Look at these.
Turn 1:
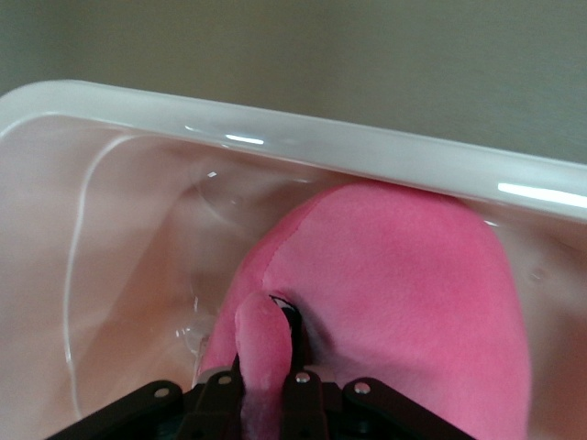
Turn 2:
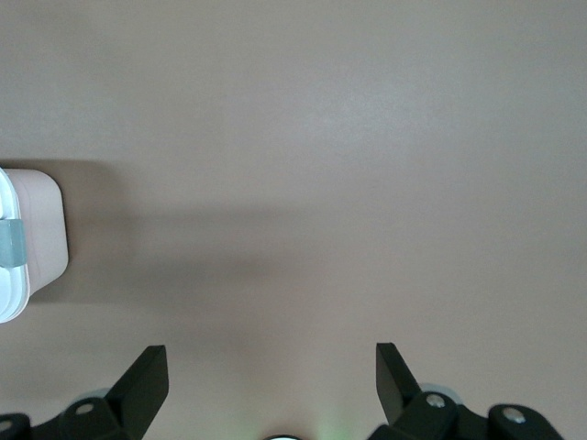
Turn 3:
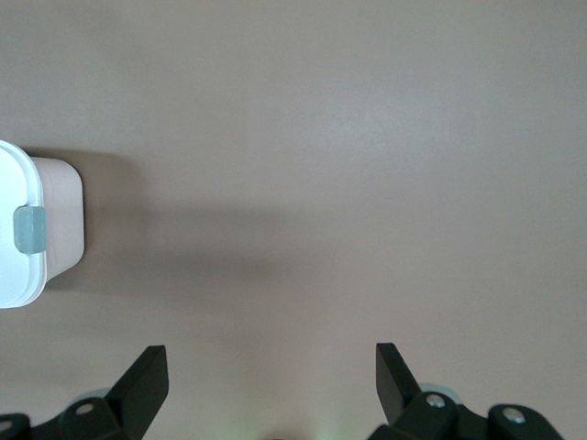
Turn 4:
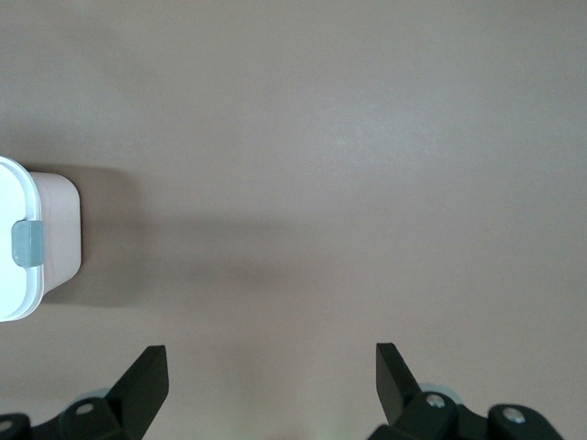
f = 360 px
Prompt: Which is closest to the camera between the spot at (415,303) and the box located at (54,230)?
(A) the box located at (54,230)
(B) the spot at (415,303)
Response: A

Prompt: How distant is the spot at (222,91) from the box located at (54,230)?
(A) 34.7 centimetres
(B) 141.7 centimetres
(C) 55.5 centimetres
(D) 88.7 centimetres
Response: A

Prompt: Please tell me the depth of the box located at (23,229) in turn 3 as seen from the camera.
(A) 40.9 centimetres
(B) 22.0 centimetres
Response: A

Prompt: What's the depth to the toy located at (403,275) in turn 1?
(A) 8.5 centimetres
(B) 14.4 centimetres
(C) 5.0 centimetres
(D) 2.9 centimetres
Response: B

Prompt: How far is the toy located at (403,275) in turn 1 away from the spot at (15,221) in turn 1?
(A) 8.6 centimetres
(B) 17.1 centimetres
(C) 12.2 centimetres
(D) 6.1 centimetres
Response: B

